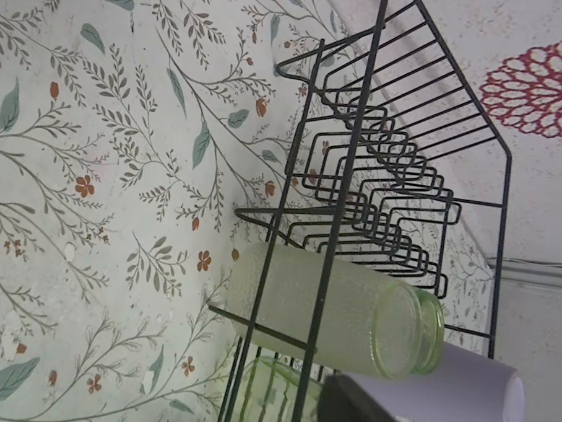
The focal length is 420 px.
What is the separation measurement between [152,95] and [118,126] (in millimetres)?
39

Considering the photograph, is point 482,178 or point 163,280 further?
point 482,178

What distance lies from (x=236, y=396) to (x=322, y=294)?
4.22 inches

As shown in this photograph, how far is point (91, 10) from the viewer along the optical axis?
255 millimetres

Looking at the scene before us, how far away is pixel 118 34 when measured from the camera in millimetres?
274

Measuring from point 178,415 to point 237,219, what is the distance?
0.158 metres

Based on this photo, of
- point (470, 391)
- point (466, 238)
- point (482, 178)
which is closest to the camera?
point (470, 391)

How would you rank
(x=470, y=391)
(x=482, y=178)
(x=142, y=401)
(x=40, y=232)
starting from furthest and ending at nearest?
(x=482, y=178), (x=470, y=391), (x=142, y=401), (x=40, y=232)

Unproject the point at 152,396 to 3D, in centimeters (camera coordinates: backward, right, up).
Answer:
(-31.7, -9.9, -13.2)

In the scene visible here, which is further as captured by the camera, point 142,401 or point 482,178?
point 482,178

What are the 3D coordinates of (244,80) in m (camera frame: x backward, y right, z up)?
(-0.387, -0.036, 0.114)

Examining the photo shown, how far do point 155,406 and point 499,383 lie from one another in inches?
11.23

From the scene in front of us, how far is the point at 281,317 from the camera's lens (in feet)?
1.028

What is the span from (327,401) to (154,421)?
266mm

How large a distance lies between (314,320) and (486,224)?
29.20 inches

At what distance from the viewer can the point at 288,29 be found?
439 mm

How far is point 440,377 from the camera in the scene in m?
0.443

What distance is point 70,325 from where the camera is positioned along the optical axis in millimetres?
258

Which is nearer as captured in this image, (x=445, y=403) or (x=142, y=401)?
(x=142, y=401)

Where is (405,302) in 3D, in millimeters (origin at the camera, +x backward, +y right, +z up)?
(-310, 73, -53)

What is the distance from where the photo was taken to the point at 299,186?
1.524 feet

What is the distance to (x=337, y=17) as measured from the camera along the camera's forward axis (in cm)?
51.5

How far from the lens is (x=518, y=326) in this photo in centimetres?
99.7
